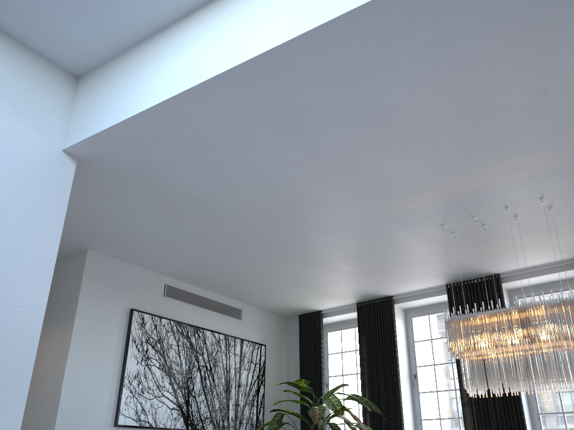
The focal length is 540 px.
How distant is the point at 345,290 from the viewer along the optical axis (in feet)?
24.5

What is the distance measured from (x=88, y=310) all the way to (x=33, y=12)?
10.7 ft

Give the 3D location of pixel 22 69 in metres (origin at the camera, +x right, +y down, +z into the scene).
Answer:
(-1.98, -1.09, 4.02)

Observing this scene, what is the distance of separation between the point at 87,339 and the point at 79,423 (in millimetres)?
823

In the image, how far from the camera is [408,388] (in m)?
7.45

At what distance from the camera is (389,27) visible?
292 cm

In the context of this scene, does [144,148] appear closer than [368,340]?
Yes

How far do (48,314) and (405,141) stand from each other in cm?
442

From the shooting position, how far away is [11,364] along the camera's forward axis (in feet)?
11.4

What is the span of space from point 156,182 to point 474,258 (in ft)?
12.4

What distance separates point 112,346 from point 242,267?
1.71 m

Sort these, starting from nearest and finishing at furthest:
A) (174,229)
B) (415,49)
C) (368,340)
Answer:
1. (415,49)
2. (174,229)
3. (368,340)

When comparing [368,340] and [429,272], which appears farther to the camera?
[368,340]

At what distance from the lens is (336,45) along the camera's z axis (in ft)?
10.0

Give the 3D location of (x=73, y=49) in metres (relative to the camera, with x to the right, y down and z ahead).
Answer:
(-1.64, -1.28, 4.11)

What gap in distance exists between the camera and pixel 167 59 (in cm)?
371

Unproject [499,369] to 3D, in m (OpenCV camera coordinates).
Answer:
(1.81, 1.32, 4.58)

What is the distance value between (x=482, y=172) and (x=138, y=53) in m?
2.88

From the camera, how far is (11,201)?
371 centimetres

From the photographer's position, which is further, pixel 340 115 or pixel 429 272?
pixel 429 272

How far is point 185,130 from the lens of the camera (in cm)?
387

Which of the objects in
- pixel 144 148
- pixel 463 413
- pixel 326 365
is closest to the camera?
pixel 144 148

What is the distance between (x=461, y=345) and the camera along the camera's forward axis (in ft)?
16.2
